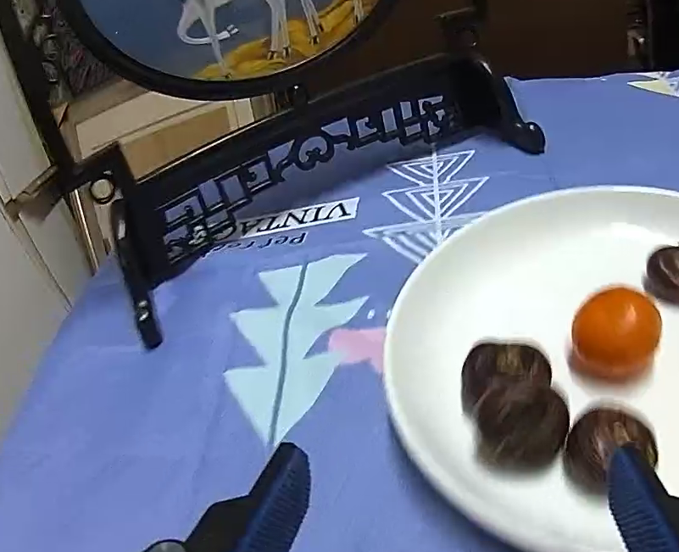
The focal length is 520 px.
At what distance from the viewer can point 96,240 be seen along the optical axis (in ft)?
4.49

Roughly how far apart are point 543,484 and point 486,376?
56mm

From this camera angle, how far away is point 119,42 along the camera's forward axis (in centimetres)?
34.7

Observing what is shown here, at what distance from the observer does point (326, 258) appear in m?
0.40

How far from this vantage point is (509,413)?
0.645 feet

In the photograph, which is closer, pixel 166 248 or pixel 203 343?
pixel 203 343

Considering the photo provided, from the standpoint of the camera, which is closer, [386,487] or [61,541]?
[386,487]

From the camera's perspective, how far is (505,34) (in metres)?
1.03

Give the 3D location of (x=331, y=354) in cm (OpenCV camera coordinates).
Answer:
(-0.6, 4.7, 31.3)

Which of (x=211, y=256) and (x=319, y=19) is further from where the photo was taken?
(x=211, y=256)

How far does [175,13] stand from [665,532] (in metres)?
0.42

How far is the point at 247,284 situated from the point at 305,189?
0.12 metres

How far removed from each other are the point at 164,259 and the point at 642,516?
0.42 meters

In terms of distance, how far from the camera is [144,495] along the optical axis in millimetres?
269

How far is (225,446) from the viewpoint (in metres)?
0.28

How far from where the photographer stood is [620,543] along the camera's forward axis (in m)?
0.16

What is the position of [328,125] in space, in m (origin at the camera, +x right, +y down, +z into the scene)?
(-0.013, -0.132, 0.448)
